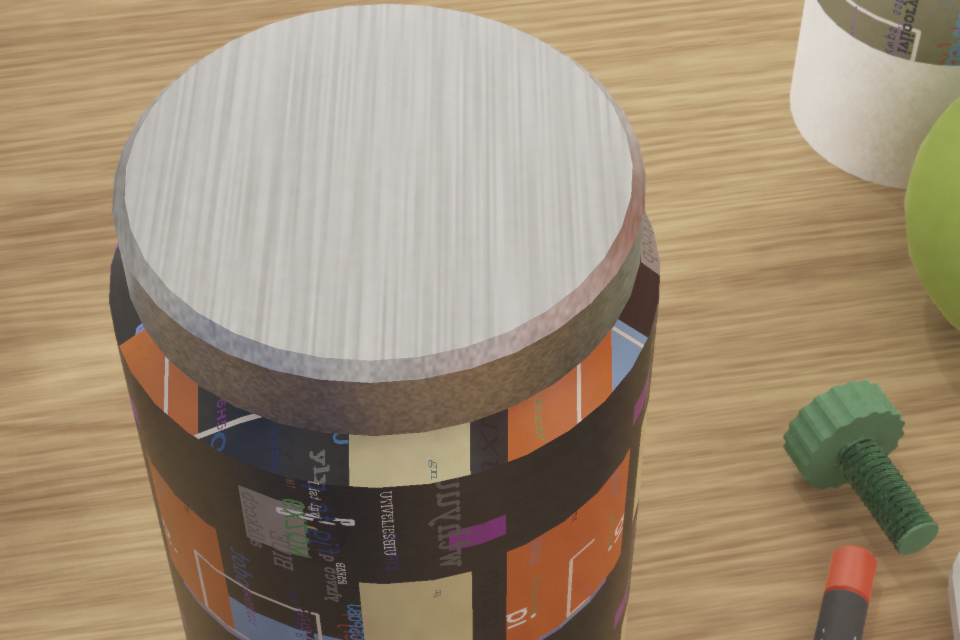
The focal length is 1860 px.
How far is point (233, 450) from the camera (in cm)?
24.9
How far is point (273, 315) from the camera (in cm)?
23.9
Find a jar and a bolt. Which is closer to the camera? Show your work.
Jar: pixel (389, 332), depth ≈ 23.7 cm
Bolt: pixel (858, 456), depth ≈ 38.1 cm
Depths: 23.7 < 38.1
Closer to the camera: jar
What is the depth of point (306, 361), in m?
0.235
